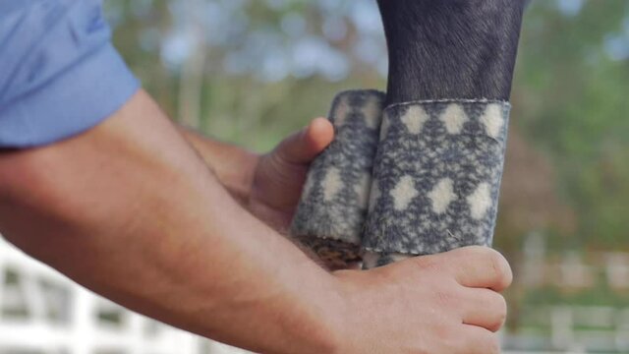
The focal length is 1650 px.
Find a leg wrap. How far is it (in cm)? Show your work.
Location: (342, 181)
Endpoints: (322, 258), (364, 90)
Size in pixels = √((364 - 322)² + (258 - 90)²) = 173 px
Physical size ≈ 12.0 cm
Distance from the camera = focal length × physical size / size in pixels = 1650 × 12.0 / 173 = 114.5 cm
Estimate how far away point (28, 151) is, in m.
0.877
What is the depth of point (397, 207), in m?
1.062
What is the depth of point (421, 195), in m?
1.058
